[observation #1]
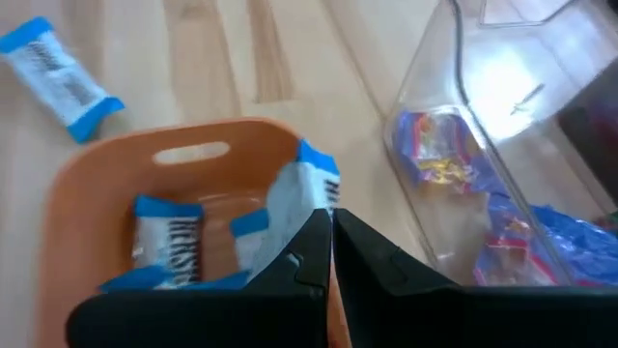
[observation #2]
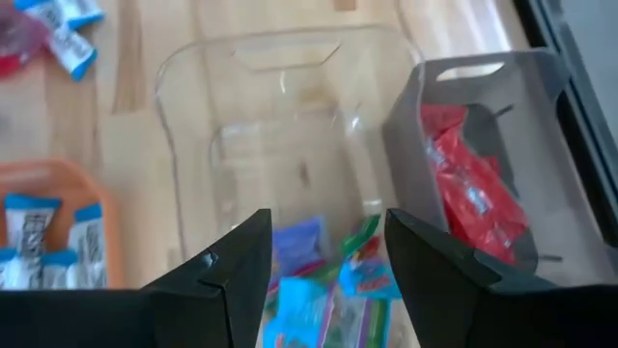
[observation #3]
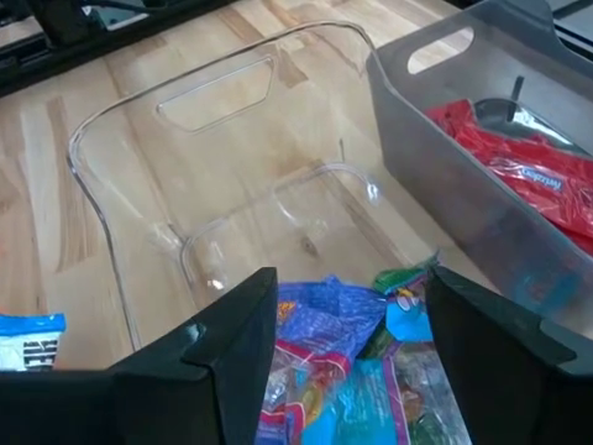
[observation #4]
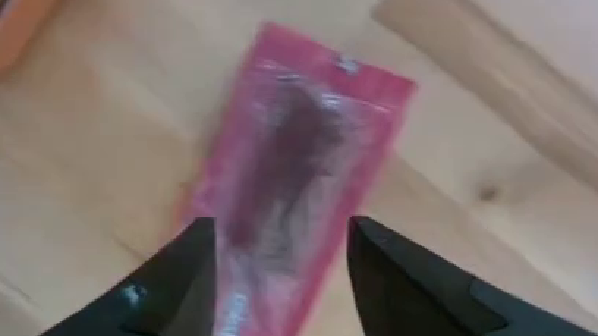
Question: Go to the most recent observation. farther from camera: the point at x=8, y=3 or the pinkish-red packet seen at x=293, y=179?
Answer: the pinkish-red packet seen at x=293, y=179

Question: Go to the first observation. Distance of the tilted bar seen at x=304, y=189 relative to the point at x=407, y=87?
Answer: 0.167 metres

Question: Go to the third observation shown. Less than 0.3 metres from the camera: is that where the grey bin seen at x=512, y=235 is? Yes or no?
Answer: yes

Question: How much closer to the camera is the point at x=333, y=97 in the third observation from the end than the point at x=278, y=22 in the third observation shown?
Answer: 0.146 metres

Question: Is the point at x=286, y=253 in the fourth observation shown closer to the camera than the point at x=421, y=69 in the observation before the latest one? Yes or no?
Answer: yes

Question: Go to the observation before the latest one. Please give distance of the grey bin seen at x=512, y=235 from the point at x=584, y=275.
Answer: 0.039 metres

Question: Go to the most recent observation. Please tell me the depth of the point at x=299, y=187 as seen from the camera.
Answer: 0.167 metres

